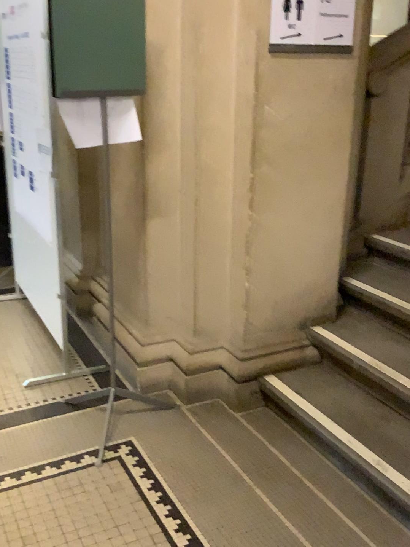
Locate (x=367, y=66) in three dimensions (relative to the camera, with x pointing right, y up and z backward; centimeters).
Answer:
(86, 110, -323)

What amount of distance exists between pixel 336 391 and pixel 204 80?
1.47 metres

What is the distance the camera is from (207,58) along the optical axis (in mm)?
2574

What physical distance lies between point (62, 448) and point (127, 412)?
1.26 feet

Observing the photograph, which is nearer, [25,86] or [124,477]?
[124,477]

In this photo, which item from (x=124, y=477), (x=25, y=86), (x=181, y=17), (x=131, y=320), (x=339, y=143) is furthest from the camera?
(x=25, y=86)

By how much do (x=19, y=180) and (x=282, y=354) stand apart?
1857 mm

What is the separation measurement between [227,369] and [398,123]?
175cm

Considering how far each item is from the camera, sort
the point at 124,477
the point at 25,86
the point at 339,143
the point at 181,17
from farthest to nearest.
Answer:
the point at 25,86
the point at 339,143
the point at 181,17
the point at 124,477

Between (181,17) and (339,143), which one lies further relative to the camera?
(339,143)

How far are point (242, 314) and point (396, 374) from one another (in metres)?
0.75

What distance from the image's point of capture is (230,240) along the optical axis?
2.83m

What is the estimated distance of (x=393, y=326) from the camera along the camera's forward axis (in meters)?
2.99

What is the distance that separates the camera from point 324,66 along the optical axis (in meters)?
2.61

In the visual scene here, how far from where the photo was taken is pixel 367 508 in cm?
224

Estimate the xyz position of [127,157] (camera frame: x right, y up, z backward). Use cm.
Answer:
(-35, 52, -271)

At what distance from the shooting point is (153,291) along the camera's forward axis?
115 inches

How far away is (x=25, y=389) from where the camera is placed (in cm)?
296

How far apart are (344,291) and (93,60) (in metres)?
1.71

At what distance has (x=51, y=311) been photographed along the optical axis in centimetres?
314

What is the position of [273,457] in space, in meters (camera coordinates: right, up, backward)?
(0.28, -0.75, -2.51)

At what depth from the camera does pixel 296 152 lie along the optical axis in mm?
2689

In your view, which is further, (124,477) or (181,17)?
(181,17)
